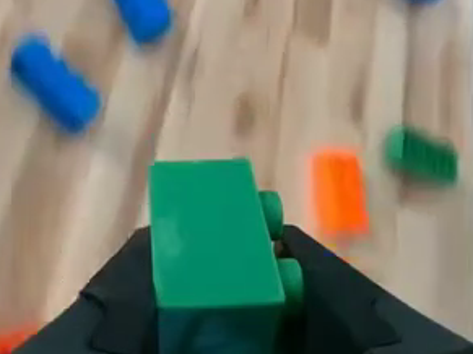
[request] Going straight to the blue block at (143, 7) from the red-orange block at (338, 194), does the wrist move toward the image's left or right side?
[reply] Left
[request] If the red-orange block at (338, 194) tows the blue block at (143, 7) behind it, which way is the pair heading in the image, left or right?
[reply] Right
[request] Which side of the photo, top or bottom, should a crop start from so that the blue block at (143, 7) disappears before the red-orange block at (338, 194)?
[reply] Top
